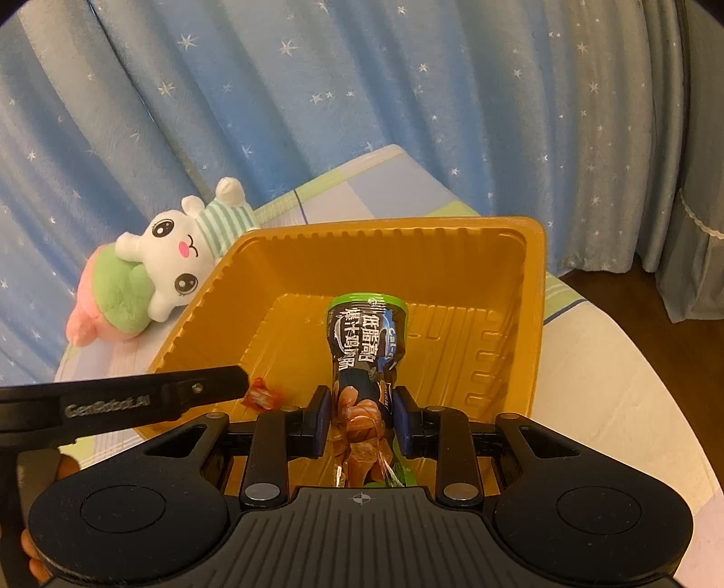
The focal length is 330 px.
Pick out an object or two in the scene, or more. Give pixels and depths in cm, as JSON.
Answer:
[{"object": "orange plastic tray", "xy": [534, 290], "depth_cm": 15.9}]

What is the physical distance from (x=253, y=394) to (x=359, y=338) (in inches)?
5.24

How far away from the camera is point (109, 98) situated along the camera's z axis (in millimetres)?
331

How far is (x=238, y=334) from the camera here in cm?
30.4

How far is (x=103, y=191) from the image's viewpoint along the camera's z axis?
0.513m

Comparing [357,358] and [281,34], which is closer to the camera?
[357,358]

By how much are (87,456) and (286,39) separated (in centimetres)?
66.1

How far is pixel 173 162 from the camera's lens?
46.6 cm

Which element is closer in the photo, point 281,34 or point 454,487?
point 454,487

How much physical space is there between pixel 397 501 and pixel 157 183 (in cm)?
57.9

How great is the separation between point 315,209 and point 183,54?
378 mm

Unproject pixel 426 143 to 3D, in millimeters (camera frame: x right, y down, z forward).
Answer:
(138, -351, 629)

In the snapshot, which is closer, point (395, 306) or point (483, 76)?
point (395, 306)

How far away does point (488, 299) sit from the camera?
9.11 inches

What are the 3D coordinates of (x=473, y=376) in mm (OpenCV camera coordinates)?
(76, 41, 212)

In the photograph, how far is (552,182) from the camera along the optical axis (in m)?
0.614

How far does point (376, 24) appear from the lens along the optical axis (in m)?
0.437

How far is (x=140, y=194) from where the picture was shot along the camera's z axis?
1.478 feet
